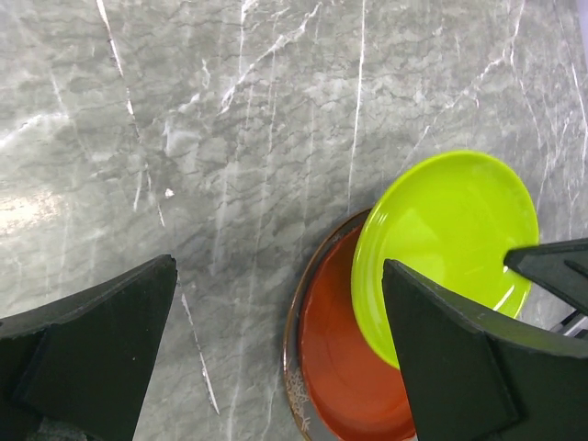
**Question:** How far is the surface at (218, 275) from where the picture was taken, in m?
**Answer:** around 0.240 m

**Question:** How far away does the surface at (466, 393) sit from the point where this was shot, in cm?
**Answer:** around 7.7 cm

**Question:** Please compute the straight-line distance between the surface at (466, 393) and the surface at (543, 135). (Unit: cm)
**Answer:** around 47.0 cm

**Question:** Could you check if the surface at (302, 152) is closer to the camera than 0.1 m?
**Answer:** no

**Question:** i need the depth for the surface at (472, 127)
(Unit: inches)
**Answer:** around 14.6 in

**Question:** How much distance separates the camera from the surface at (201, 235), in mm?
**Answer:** around 236 mm

